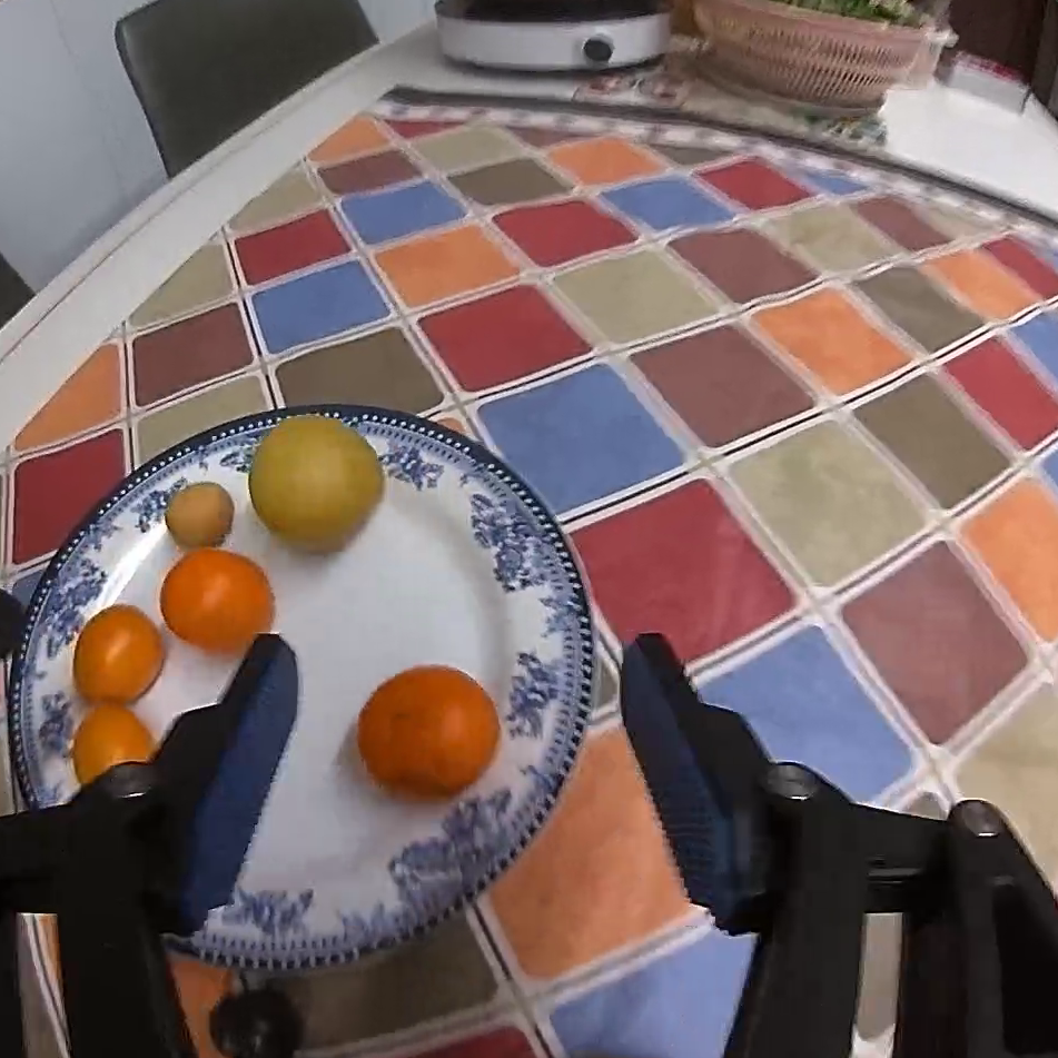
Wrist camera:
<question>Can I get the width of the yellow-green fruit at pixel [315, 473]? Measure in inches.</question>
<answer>About 1.8 in</answer>
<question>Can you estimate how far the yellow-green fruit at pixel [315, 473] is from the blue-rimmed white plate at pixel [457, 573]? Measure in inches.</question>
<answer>About 2.4 in</answer>
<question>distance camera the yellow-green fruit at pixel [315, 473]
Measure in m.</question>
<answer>About 0.236 m</answer>
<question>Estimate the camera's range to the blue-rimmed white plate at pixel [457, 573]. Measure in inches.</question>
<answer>About 9.6 in</answer>
